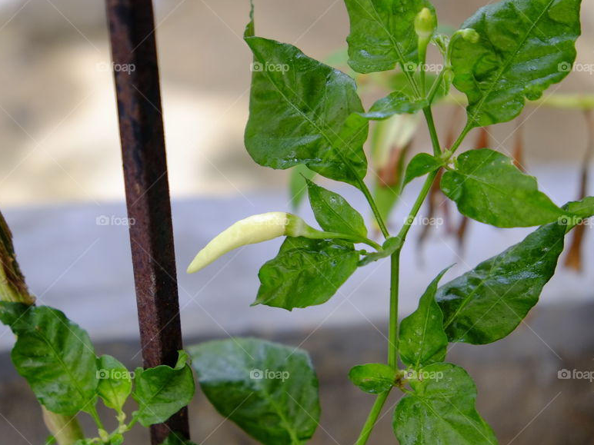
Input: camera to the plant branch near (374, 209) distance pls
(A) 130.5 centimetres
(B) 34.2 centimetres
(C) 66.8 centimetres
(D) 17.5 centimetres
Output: B
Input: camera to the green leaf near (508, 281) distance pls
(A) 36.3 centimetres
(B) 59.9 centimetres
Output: A
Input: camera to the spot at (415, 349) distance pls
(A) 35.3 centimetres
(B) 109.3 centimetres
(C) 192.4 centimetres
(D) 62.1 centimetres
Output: A
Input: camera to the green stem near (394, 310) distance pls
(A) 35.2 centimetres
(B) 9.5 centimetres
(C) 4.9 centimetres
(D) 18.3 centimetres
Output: A
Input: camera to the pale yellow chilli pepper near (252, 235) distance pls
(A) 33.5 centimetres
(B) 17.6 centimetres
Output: A
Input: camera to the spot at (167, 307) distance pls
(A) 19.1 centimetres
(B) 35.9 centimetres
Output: B
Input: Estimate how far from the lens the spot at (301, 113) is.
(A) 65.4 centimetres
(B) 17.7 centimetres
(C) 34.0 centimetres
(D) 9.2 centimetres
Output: C
